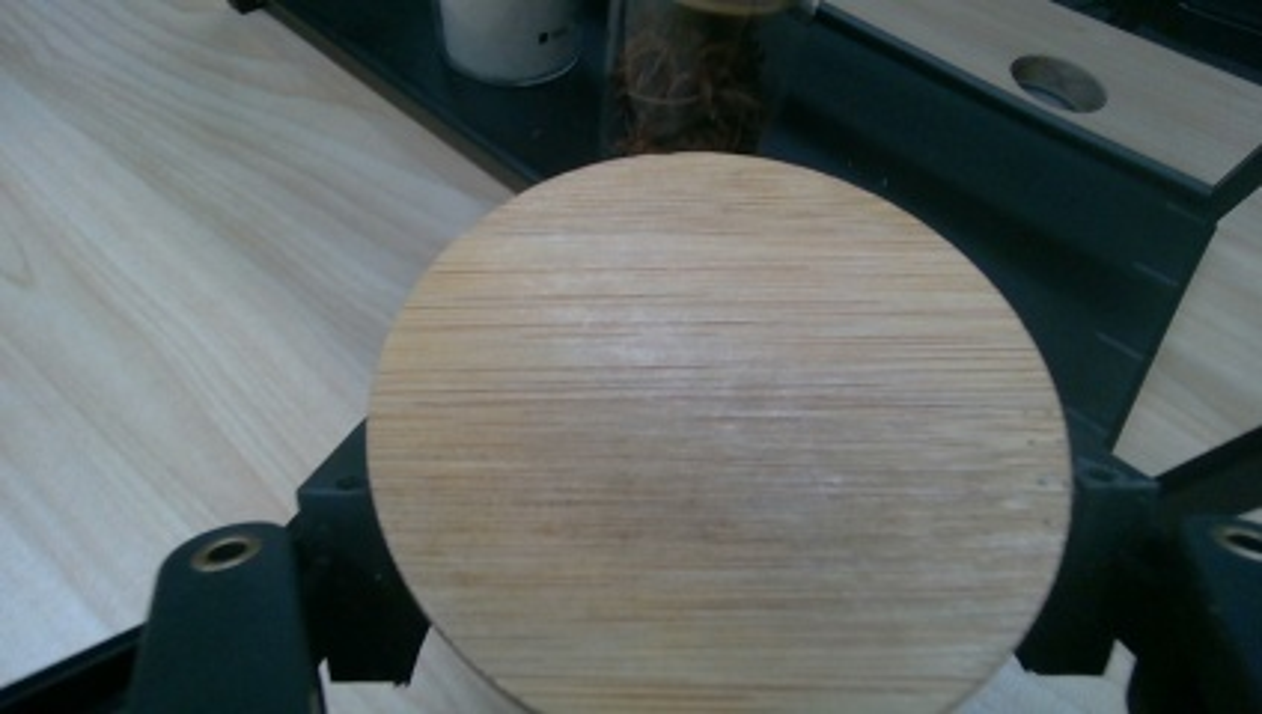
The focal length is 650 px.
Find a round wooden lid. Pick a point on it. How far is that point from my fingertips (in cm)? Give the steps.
Where the fingertips would meet: at (681, 394), depth: about 11.2 cm
Round wooden lid: at (721, 453), depth: about 5.5 cm
Ahead = object depth - fingertip depth = 5.5 - 11.2 = -5.7 cm
Right of the fingertips: about -0.1 cm
Down from the fingertips: about 0.2 cm
Distance = sqrt(ahead^2 + right^2 + down^2) = sqrt((-5.7)^2 + (-0.1)^2 + 0.2^2) = 5.7 cm
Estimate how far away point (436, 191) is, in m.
0.246
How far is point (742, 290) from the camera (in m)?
0.064
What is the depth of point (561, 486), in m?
0.054
